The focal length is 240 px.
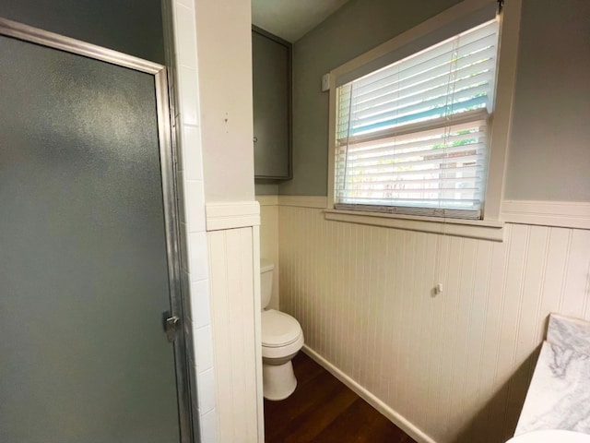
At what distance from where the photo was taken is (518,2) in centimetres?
85

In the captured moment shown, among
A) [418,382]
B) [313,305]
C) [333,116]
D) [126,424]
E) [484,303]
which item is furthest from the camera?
[313,305]

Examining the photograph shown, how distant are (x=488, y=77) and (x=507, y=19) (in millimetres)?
184

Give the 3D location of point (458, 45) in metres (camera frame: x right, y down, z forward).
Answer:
(0.70, -0.76, 1.02)

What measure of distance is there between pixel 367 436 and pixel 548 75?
1.80m

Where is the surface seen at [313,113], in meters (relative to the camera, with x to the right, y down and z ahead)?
(0.13, -0.76, 1.69)

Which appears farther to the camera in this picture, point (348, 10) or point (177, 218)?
point (348, 10)

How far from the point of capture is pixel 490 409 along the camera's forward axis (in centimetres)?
101

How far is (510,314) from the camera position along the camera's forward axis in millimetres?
942

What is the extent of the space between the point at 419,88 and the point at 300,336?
5.10 feet

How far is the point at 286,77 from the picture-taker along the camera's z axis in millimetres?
1775

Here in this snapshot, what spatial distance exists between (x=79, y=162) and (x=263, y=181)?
1.32 meters

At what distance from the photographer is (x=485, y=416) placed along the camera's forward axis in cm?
103

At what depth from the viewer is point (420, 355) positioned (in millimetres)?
1229

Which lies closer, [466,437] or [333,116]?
[466,437]

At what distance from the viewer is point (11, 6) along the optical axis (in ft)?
2.32

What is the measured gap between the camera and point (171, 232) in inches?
34.0

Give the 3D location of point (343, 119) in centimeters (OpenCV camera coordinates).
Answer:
(31, -65, 152)

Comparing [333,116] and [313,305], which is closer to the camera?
[333,116]

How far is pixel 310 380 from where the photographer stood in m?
1.68

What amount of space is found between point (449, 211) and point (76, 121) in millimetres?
1419

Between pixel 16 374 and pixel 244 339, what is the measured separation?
0.66 meters

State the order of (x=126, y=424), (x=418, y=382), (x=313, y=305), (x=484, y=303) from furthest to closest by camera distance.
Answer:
(x=313, y=305), (x=418, y=382), (x=484, y=303), (x=126, y=424)
